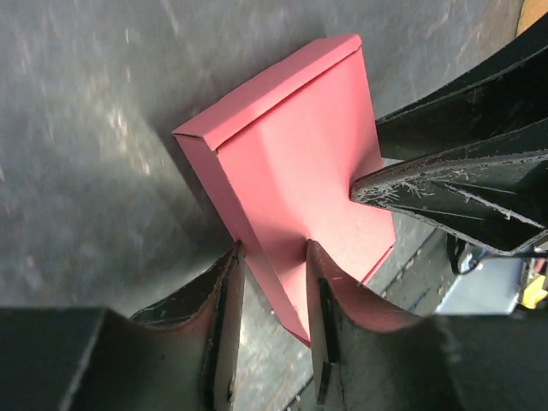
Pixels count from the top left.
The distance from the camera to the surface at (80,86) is 4in.
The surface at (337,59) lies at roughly 5in from the camera.
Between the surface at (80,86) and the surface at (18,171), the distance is 1in.
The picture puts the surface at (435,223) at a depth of 6in.
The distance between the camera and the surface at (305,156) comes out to 5in.
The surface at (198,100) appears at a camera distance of 5in.
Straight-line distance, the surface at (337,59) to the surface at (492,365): 5in.
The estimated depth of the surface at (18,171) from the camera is 4in.
